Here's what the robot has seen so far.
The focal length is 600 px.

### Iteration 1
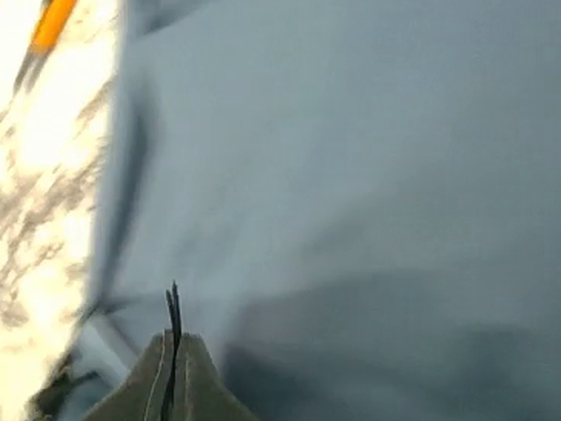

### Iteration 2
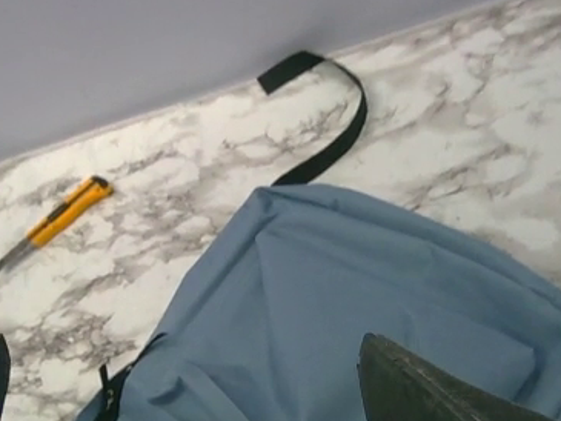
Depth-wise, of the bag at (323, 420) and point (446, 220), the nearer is the bag at (323, 420).
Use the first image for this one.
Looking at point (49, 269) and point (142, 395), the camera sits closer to point (142, 395).
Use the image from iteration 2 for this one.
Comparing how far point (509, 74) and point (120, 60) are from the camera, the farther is point (120, 60).
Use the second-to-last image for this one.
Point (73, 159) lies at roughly 0.48 m from the camera.
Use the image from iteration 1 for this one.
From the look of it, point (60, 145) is 0.50 m from the camera.
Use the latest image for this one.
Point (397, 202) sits 0.60 m from the camera.
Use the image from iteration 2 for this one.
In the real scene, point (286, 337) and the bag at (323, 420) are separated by 0.07 m, point to point.
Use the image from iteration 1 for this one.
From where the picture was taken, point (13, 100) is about 0.59 m away.
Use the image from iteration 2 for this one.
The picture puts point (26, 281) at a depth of 0.71 m.
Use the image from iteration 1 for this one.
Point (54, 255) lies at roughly 0.49 m from the camera.
